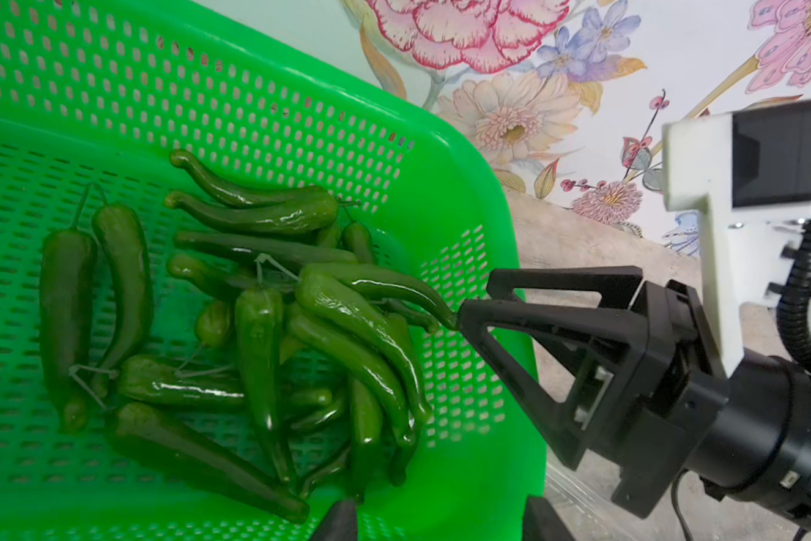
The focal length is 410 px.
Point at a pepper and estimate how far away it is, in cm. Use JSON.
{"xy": [149, 436], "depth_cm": 19.0}
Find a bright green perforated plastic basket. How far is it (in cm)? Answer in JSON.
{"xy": [43, 71], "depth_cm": 22.6}
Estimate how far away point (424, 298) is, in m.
0.244
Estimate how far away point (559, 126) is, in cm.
40.5
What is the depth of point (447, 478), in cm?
23.0
